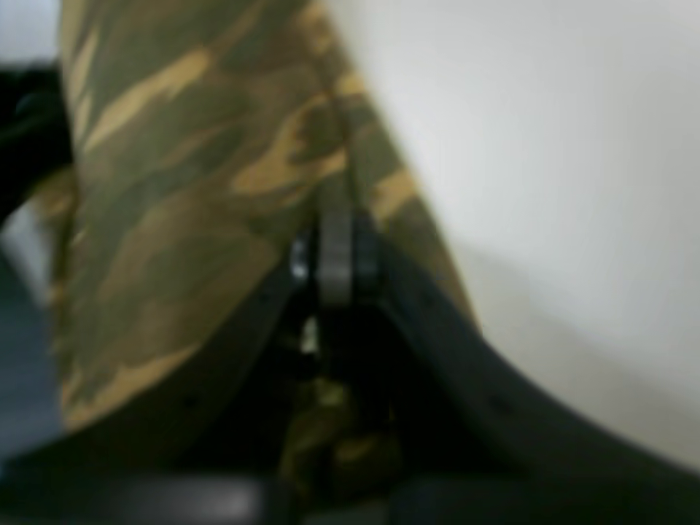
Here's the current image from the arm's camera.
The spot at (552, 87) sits 4.0 inches from the camera.
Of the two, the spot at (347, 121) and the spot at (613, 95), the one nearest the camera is the spot at (613, 95).
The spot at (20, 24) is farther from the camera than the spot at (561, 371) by 10.3 inches.
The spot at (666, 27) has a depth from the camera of 3.4 inches.
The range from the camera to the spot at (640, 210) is 3.6 inches.
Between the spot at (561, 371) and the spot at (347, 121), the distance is 4.1 inches.
